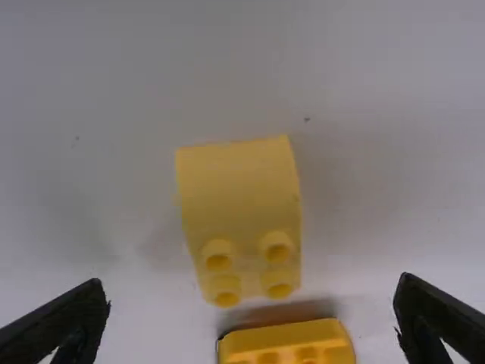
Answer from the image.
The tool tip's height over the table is 0.02 m.
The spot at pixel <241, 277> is 0.02 m above the table.
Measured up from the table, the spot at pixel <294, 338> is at 0.02 m.
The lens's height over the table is 0.08 m.
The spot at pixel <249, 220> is 0.02 m above the table.
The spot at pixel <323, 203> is 0.00 m above the table.
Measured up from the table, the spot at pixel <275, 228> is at 0.02 m.
